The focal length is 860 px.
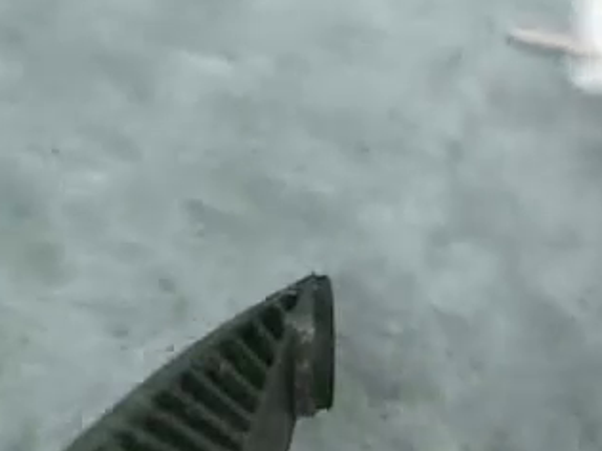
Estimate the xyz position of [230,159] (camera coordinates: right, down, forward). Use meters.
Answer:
(-0.011, -0.010, 0.132)

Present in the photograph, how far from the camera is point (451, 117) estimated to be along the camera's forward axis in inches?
5.34

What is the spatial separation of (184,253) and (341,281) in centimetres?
2.4

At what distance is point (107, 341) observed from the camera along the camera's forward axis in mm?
131

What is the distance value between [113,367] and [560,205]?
0.242 feet

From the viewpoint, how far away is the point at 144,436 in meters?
0.097

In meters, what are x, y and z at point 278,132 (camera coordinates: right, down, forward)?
(-0.004, -0.014, 0.132)

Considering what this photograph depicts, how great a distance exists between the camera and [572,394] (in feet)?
0.459

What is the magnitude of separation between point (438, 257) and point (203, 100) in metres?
0.044

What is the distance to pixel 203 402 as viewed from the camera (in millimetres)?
105

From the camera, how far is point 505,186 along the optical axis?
0.137 metres

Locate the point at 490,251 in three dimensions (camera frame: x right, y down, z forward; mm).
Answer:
(30, 4, 137)

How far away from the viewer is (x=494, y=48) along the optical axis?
0.136 m

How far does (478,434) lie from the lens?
0.454ft

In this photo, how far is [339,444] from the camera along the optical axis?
0.445 ft

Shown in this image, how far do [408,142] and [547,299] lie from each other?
0.035 m
